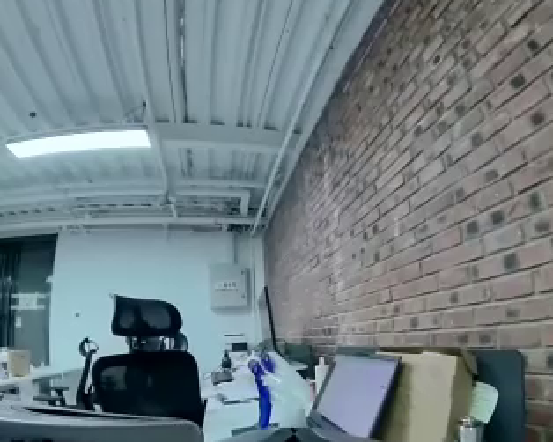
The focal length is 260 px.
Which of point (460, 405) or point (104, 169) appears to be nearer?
point (460, 405)

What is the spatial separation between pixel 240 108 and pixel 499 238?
197.0 cm

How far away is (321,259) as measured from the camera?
151.0 cm

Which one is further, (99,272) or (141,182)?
(99,272)

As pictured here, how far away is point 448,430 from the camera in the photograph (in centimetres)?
30.8

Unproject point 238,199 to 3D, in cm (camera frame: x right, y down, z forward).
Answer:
(-43.9, -25.1, 315.8)

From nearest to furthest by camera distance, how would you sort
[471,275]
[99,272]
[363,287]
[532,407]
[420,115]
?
[532,407] < [471,275] < [420,115] < [363,287] < [99,272]

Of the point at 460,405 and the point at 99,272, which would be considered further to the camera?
the point at 99,272

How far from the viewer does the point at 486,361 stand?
355mm

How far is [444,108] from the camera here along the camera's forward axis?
72.0cm

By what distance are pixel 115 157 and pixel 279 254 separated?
177.7 cm

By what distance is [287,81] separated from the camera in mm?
1887

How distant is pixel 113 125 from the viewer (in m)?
2.013

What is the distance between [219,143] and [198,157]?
49.0 cm

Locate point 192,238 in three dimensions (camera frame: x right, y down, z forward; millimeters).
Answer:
(-1036, 194, 3275)

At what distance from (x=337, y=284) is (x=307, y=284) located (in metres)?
0.445

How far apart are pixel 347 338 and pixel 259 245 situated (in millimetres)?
2367

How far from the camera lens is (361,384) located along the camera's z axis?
543 mm

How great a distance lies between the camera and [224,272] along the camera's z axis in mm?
3135

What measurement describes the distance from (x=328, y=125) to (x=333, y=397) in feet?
4.719

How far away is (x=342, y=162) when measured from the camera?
4.485 ft

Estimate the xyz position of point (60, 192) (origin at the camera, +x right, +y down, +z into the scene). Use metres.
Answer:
(-2.132, -0.384, 2.353)

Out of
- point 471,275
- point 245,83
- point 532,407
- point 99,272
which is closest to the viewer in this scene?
point 532,407
